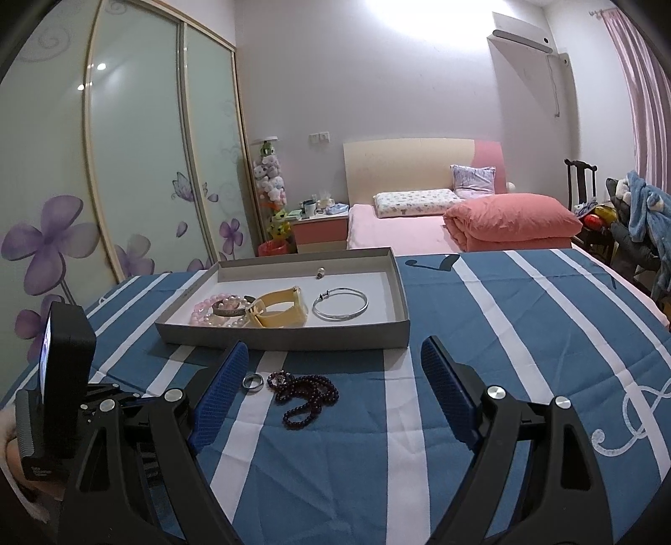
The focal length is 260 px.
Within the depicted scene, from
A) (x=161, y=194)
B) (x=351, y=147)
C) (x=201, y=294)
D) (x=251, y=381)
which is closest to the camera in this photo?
(x=251, y=381)

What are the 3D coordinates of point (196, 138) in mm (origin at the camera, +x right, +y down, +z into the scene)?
(-929, -895, 1379)

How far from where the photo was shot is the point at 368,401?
0.20 metres

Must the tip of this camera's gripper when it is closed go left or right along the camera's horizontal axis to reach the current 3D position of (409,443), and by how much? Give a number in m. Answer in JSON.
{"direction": "right", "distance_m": 0.054}

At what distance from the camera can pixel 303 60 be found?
1.74 m

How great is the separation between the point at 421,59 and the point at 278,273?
7.848 feet

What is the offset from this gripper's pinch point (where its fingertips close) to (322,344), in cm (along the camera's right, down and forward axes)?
(-1.5, 3.8, 13.2)

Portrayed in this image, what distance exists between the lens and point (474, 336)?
9.84 inches

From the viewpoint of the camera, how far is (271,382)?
230 mm

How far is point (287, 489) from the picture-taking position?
13.2 cm

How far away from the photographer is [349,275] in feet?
1.38

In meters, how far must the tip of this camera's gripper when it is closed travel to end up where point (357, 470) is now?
0.11

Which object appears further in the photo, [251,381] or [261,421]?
[251,381]

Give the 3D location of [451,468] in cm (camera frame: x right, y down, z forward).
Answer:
(8.2, 13.8, 12.9)

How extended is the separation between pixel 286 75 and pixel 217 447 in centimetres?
255.4

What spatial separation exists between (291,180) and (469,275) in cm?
212.6

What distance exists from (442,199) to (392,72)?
124.0 centimetres

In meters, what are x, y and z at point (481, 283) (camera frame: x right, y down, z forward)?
(0.220, 0.016, 0.345)

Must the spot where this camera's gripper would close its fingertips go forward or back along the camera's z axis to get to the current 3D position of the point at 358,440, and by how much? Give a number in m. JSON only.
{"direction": "forward", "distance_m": 0.038}

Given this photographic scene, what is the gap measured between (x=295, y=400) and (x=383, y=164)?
2.14 metres

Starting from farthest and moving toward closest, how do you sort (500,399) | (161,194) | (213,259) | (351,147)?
(351,147), (213,259), (161,194), (500,399)

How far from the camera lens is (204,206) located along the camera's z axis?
1513mm

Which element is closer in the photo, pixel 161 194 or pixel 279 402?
pixel 279 402

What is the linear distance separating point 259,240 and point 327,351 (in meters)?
2.29

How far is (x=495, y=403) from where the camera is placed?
2.45 inches

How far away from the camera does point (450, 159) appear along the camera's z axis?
1.93m

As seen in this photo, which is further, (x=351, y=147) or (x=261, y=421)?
(x=351, y=147)
